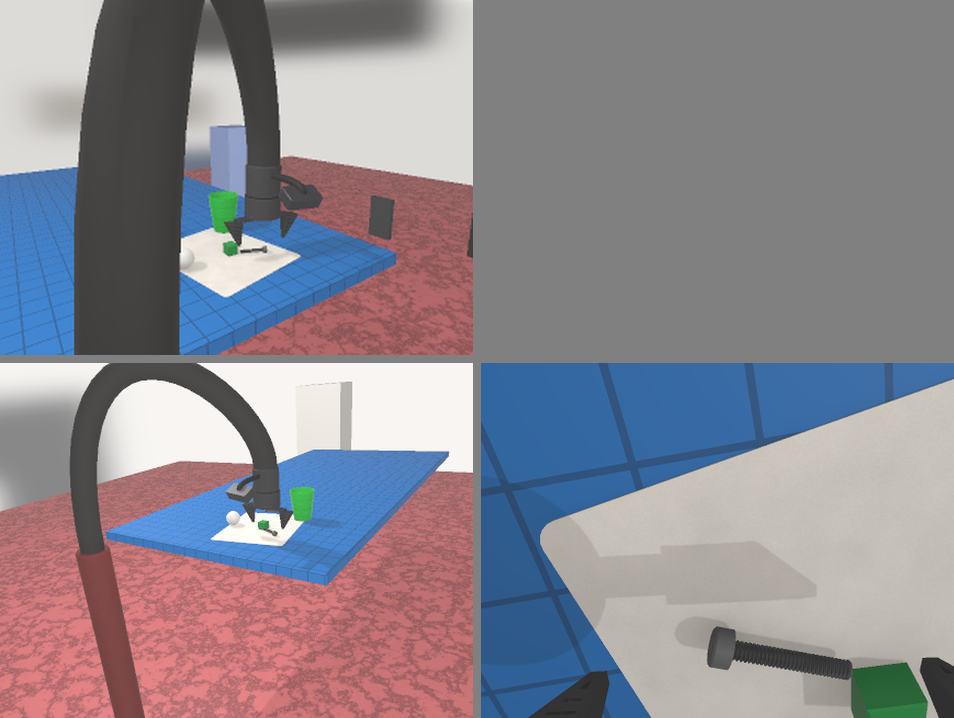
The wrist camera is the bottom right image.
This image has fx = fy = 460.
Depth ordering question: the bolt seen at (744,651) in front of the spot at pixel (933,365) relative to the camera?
No.
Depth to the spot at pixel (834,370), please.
About 13.5 centimetres.
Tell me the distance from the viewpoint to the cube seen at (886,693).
About 17.4 centimetres.
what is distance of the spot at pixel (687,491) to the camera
About 15.2 centimetres.
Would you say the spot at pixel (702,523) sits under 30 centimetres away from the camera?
Yes.
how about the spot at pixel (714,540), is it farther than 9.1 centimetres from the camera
Yes.
